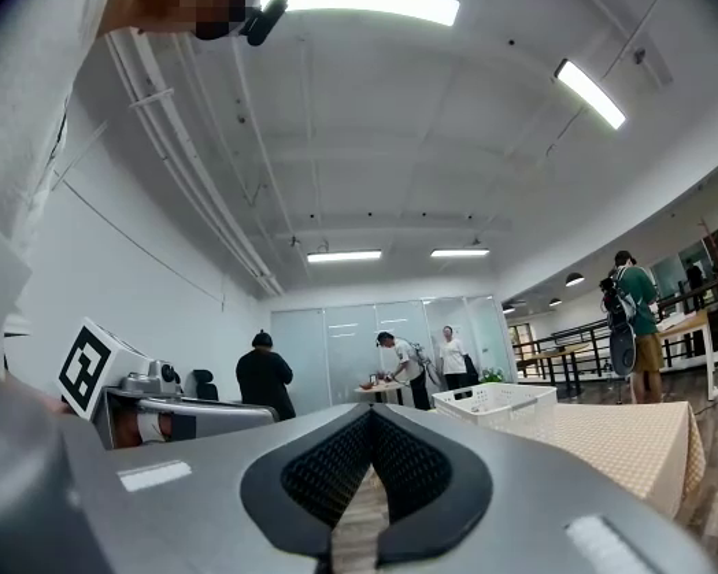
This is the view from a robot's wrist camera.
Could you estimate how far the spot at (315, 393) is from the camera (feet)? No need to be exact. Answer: 12
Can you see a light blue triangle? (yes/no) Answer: no
